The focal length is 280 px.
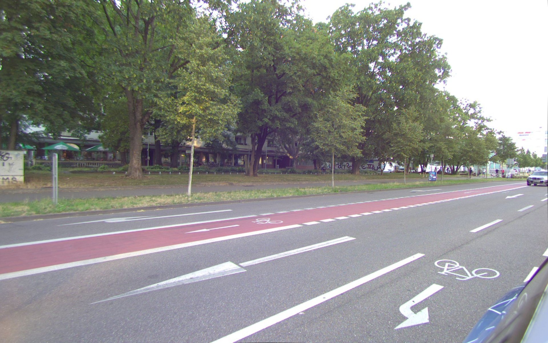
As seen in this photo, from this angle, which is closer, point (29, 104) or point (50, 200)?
point (50, 200)

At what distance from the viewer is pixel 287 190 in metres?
16.1

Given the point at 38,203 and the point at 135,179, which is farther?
the point at 135,179

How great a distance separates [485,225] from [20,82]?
51.4 feet

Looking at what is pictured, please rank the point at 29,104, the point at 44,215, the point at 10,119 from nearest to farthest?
the point at 44,215 → the point at 29,104 → the point at 10,119

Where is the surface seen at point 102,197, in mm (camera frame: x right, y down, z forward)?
(-6747, 1137, 11381)

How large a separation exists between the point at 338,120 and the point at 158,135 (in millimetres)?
11000

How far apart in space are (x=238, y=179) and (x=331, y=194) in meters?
7.36

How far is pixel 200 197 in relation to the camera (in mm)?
11830

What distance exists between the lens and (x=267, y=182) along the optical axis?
67.9 ft

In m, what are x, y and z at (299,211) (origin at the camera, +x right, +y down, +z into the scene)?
(0.99, 1.40, 9.67)

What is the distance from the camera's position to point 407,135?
25786mm

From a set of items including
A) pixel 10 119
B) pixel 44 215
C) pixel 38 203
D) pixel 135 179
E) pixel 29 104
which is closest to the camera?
pixel 44 215

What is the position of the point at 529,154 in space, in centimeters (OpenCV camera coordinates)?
(5591, -281, 6101)

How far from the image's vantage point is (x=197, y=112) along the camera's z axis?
11062 millimetres

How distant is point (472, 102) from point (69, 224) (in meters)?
63.5

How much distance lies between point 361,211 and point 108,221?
25.9ft

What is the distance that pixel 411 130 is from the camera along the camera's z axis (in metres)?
25.7

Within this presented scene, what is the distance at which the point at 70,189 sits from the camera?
1318 cm

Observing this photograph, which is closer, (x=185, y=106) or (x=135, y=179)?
(x=185, y=106)

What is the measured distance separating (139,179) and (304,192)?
9988 millimetres

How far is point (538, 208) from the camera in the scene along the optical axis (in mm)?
11038

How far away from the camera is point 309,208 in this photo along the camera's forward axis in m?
10.4
